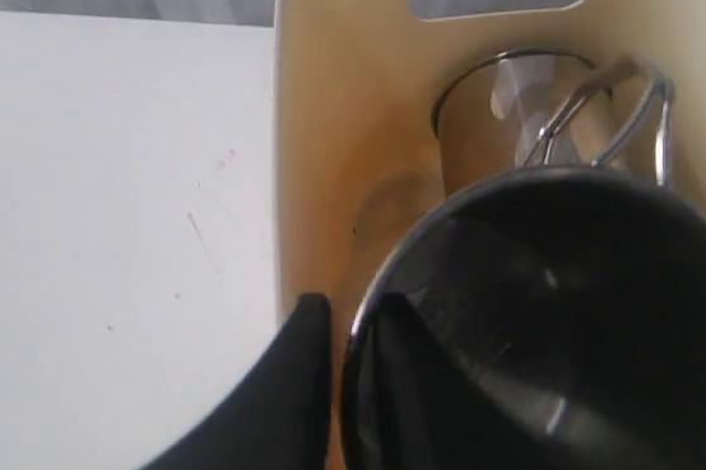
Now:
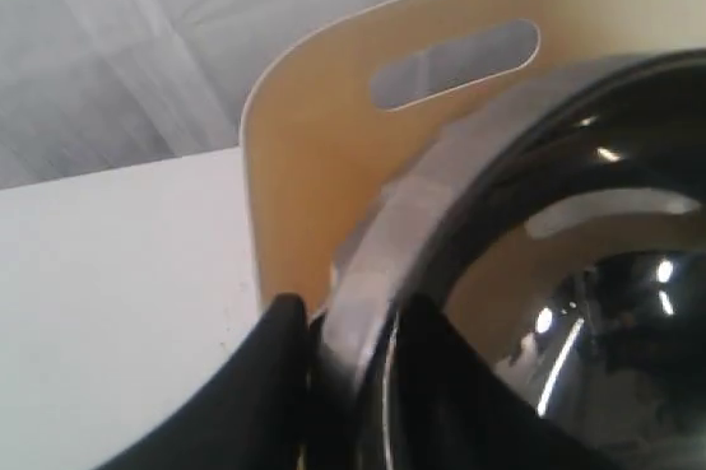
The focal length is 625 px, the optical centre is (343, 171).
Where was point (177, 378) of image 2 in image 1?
[136, 248]
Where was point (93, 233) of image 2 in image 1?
[67, 85]
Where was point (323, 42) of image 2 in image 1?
out of view
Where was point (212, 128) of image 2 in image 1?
[209, 5]
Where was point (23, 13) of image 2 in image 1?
out of view
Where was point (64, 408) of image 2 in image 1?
[11, 253]
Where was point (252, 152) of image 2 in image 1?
[285, 25]
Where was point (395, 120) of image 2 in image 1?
[424, 34]
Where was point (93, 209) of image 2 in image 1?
[70, 60]
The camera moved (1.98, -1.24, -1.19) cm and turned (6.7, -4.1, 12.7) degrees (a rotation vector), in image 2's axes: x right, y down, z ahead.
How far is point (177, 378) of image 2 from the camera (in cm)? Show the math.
Match in image 1: (136, 248)
Lens distortion: small
Without the rotation = (136, 248) rotated by (-6.7, 4.1, -12.7) degrees = (210, 360)
Parallax in x = 210 − 177 = 33 px
Pixels from centre = 210 − 343 = -133 px
Depth = (focal length × move right − pixels from centre × move ahead) ÷ parallax = (625 × 1.98 − (-133) × (-1.19)) ÷ 33 = (1237.5 − 158.27) ÷ 33 = 1079.23 ÷ 33 = 32.7 cm
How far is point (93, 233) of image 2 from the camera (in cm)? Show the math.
Match in image 1: (67, 85)
Lens distortion: small
Without the rotation = (67, 85) rotated by (-6.7, 4.1, -12.7) degrees = (116, 215)
Parallax in x = 116 − 93 = 23 px
Pixels from centre = 116 − 343 = -227 px
Depth = (focal length × move right − pixels from centre × move ahead) ÷ parallax = (625 × 1.98 − (-227) × (-1.19)) ÷ 23 = (1237.5 − 270.13) ÷ 23 = 967.37 ÷ 23 = 42.1 cm
